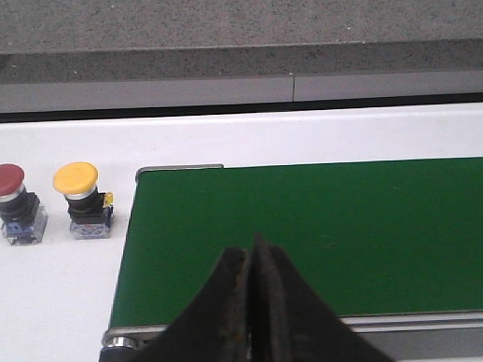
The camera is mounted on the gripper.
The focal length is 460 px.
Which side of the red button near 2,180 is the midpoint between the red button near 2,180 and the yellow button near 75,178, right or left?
right
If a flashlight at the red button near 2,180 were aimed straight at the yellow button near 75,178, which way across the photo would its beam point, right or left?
right
